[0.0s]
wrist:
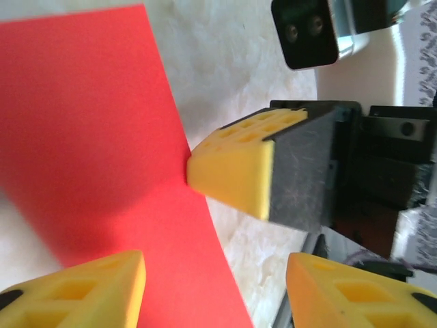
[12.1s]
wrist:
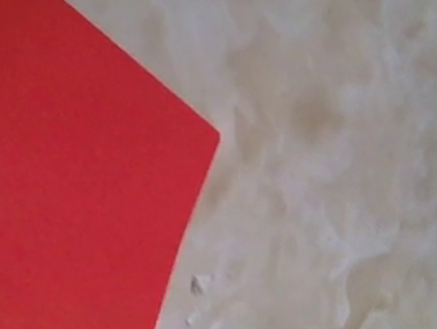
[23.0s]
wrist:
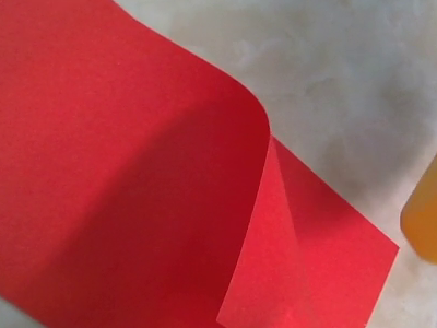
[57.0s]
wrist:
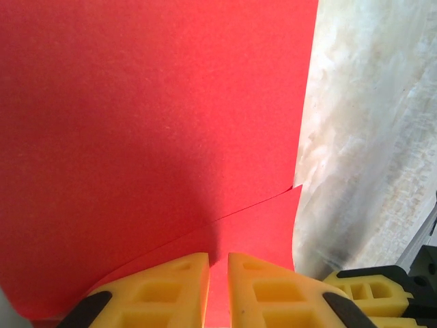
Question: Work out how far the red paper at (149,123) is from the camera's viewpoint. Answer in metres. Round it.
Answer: 0.06 meters

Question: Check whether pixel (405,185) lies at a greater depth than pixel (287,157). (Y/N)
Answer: Y

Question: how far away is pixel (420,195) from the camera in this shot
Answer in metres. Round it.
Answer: 0.35 meters

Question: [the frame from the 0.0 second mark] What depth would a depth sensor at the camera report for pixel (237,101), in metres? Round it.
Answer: 0.27 meters

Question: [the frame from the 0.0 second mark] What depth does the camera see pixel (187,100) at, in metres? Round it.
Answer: 0.20 meters

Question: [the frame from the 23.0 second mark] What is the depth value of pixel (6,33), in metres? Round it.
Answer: 0.14 meters

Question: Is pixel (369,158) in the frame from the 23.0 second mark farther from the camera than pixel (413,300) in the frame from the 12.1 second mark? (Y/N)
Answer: N

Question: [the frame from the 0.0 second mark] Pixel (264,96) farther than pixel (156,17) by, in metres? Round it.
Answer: 0.14 meters

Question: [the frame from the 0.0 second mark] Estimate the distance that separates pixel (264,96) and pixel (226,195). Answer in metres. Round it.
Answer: 0.23 meters

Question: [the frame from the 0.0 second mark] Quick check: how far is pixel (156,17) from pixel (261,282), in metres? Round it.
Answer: 0.28 meters

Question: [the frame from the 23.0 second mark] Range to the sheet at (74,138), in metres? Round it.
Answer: 0.14 meters

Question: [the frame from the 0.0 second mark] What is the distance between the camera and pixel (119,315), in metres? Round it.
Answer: 0.07 meters

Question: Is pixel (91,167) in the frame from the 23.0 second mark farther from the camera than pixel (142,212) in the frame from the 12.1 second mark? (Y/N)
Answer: N

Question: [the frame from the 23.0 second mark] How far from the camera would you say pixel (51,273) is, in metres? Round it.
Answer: 0.12 meters

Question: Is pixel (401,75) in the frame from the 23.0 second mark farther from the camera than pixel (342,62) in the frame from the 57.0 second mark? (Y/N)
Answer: Y

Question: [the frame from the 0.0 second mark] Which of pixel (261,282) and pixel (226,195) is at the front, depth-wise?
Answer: pixel (226,195)

